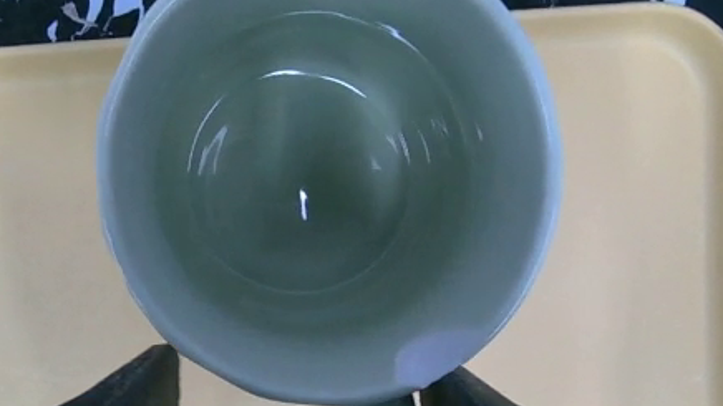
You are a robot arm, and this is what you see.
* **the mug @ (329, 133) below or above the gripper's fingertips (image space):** above
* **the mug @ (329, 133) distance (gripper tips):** 2.9 inches
